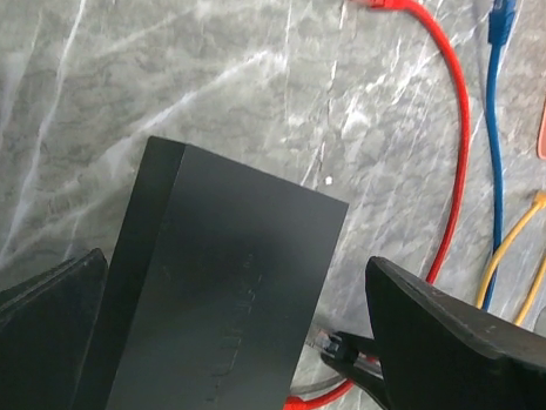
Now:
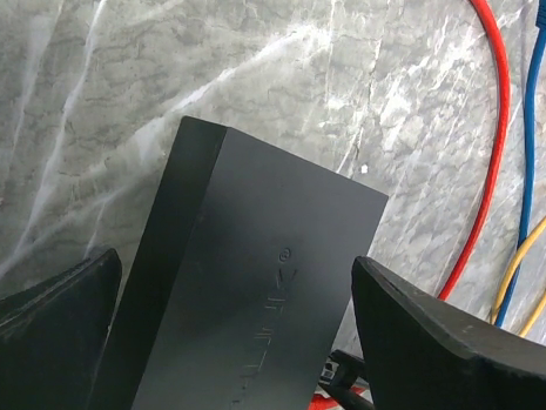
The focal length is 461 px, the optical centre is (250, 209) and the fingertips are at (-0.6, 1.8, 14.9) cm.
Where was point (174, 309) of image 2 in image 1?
[143, 310]
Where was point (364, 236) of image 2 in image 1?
[328, 245]
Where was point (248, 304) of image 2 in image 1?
[216, 307]
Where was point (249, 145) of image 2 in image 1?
[208, 161]
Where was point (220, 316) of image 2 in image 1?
[189, 317]
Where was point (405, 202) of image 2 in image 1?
[373, 211]
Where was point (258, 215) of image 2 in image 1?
[221, 224]
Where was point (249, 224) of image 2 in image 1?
[212, 233]
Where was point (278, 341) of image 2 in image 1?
[248, 342]
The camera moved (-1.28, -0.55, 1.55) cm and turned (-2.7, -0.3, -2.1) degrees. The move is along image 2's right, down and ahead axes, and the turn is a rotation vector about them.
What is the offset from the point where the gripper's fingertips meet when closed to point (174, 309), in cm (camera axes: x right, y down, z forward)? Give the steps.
Match in image 1: (143, 310)
Lens distortion: small
Corrected for the turn = (143, 310) rotated by (2.7, 0.3, 2.1) degrees = (143, 283)
Disparity in x = 143 - 174 = -31 px
Pixels from centre = 143 - 250 = -107 px
Depth = (focal length · move right - pixels from centre · move ahead) / disparity = (461 · (-1.28) - (-107) · 1.55) / (-31) = (-590.08 - (-165.85)) / (-31) = -424.23 / (-31) = 13.7 cm
Right of the camera = (x - centre x) · depth / focal length = (174 - 250) · 13.7 / 461 = -2.3 cm
Down from the camera = (y - centre y) · depth / focal length = (309 - 209) · 13.7 / 461 = 3.0 cm
From the fingertips = (right, down, depth) - fingertips = (-2.3, 3.0, 13.7) - (-0.6, 1.8, 14.9) = (-1.7, 1.2, -1.2) cm
If I closed now, would that point be between the fingertips? yes
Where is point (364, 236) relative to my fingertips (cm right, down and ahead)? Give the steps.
Match in image 1: (328, 245)
Lens distortion: small
Corrected for the turn = (328, 245) rotated by (2.7, 0.3, 2.1) degrees = (329, 226)
Disparity in x = 329 - 364 = -35 px
Pixels from centre = 329 - 250 = 79 px
Depth = (focal length · move right - pixels from centre · move ahead) / disparity = (461 · (-1.28) - 79 · 1.55) / (-35) = (-590.08 - 122.45) / (-35) = -712.53 / (-35) = 20.4 cm
Right of the camera = (x - centre x) · depth / focal length = (364 - 250) · 20.4 / 461 = 5.0 cm
Down from the camera = (y - centre y) · depth / focal length = (236 - 209) · 20.4 / 461 = 1.2 cm
From the fingertips = (right, down, depth) - fingertips = (5.0, 1.2, 20.4) - (-0.6, 1.8, 14.9) = (5.6, -0.6, 5.5) cm
If I closed now, would that point be between the fingertips? no
